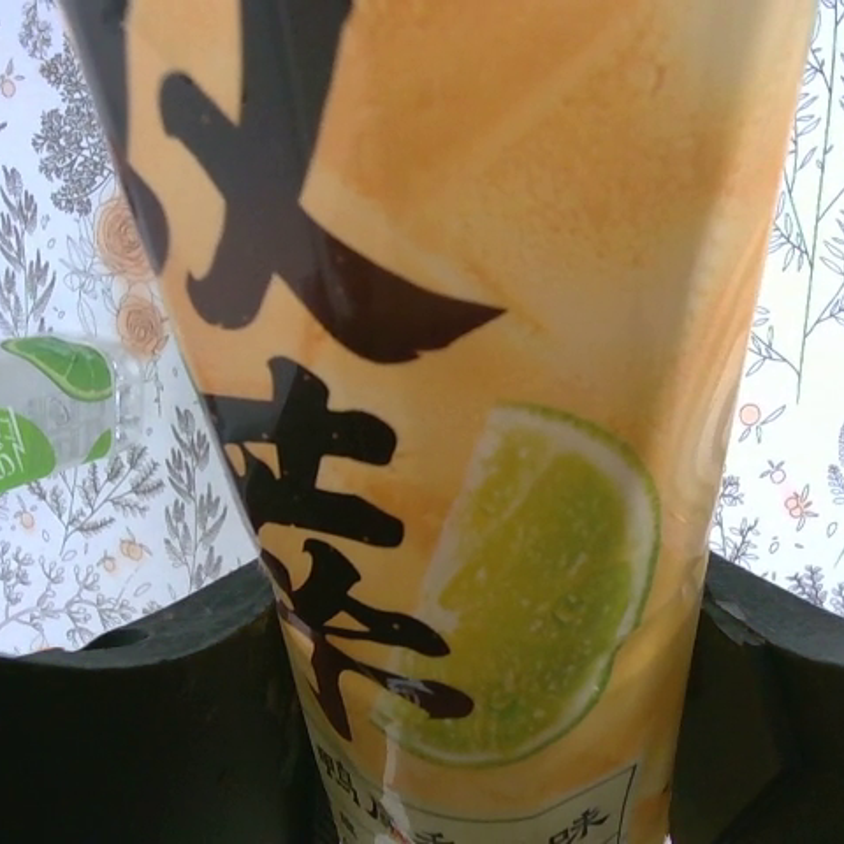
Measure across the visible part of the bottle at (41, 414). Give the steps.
Real size ~ 6.3 cm
Endpoints: (41, 336), (41, 477)
Size in the image = 477 - 336 = 141 px
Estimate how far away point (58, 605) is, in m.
0.386
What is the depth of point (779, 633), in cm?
7.6
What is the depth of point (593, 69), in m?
0.043
